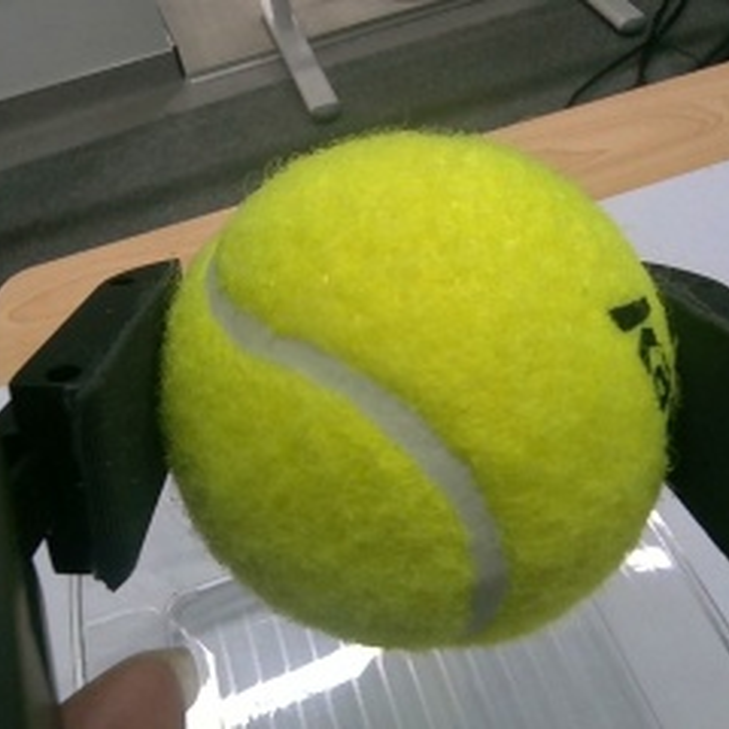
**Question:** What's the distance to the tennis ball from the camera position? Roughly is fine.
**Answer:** 7 cm.

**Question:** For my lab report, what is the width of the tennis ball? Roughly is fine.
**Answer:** 7 cm.

